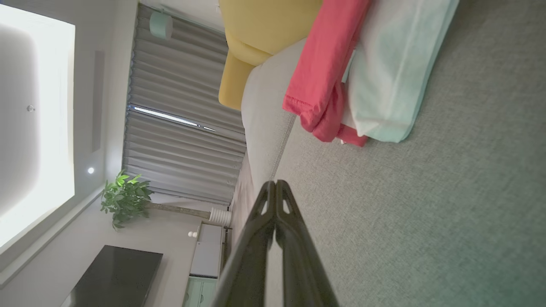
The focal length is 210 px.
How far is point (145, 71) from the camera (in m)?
3.183
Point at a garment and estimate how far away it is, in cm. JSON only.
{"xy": [362, 72], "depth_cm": 16.1}
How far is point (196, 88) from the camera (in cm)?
337.6
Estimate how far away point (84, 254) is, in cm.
246.0
